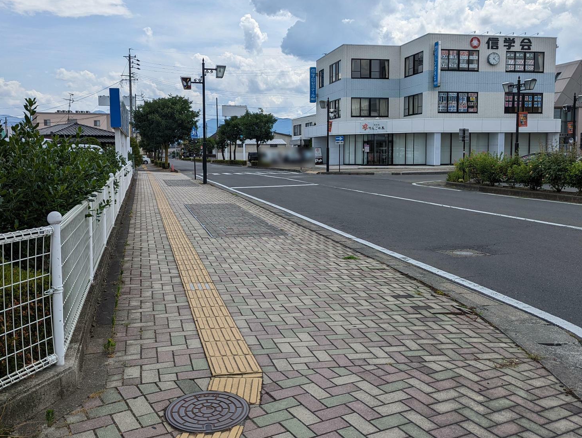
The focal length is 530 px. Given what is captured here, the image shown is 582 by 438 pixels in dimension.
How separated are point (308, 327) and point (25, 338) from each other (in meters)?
2.37

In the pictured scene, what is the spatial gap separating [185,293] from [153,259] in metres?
2.06

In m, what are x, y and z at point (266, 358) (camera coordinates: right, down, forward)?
(-0.19, 1.07, 4.12)

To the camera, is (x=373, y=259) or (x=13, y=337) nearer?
(x=13, y=337)

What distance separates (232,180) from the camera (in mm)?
29065

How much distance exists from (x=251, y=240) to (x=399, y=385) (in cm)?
593

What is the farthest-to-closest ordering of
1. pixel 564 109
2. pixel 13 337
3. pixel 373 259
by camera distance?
pixel 564 109 > pixel 373 259 > pixel 13 337

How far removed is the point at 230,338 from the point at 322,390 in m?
1.16

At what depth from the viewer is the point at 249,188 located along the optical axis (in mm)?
23004

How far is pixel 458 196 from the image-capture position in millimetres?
18553

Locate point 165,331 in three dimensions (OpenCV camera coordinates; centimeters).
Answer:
(-110, 98, 466)

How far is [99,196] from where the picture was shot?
21.5 feet

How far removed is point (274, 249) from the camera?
8.60m

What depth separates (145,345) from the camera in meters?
4.35

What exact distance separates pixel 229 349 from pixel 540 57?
50040mm

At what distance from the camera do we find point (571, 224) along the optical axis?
36.7 ft

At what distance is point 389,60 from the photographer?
158 feet

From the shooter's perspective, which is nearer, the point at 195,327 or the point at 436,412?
the point at 436,412

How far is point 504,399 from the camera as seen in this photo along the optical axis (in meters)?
3.55

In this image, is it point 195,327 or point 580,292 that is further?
point 580,292

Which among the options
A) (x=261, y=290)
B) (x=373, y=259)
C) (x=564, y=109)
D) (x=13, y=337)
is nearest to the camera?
(x=13, y=337)

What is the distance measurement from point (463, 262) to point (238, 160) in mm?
60101

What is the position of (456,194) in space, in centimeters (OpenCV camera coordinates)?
(597, -88, 1907)
